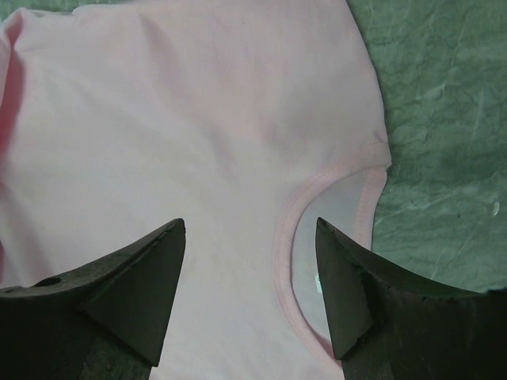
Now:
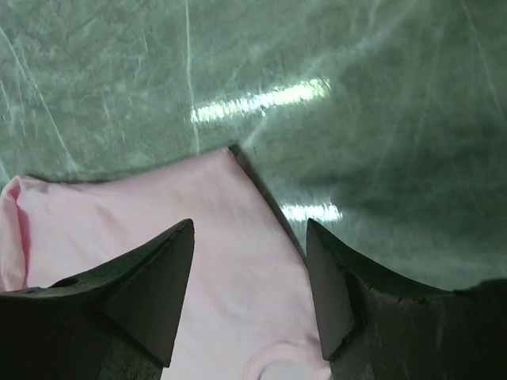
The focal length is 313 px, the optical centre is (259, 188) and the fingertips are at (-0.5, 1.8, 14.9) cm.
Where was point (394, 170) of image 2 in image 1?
out of view
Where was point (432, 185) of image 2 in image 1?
out of view
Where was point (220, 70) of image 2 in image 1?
out of view
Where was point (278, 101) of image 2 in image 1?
out of view
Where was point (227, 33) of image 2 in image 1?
out of view
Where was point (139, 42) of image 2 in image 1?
out of view
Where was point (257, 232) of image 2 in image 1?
[333, 35]
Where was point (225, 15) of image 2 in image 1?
out of view
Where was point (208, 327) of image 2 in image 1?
[249, 165]
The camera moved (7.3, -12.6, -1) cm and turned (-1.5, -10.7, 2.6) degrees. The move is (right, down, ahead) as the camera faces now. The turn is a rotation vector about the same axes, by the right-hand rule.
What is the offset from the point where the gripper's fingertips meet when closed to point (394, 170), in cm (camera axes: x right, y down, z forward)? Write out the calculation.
Same point in image 1: out of view, so can't triangulate
Depth ≈ 14.6 cm
Right of the camera = (x - centre x) · depth / focal length = (394 - 259) · 14.6 / 313 = 6.3 cm
Down from the camera = (y - centre y) · depth / focal length = (170 - 188) · 14.6 / 313 = -0.8 cm
From the fingertips = (right, down, depth) - fingertips = (6.3, -0.8, 14.6) - (-0.5, 1.8, 14.9) = (6.8, -2.6, -0.3) cm
Between the fingers? no
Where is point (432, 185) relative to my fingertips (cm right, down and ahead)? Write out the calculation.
Same point in image 1: out of view, so can't triangulate
Depth ≈ 14.1 cm
Right of the camera = (x - centre x) · depth / focal length = (432 - 259) · 14.1 / 313 = 7.8 cm
Down from the camera = (y - centre y) · depth / focal length = (185 - 188) · 14.1 / 313 = -0.1 cm
From the fingertips = (right, down, depth) - fingertips = (7.8, -0.1, 14.1) - (-0.5, 1.8, 14.9) = (8.3, -1.9, -0.8) cm
Between the fingers? no
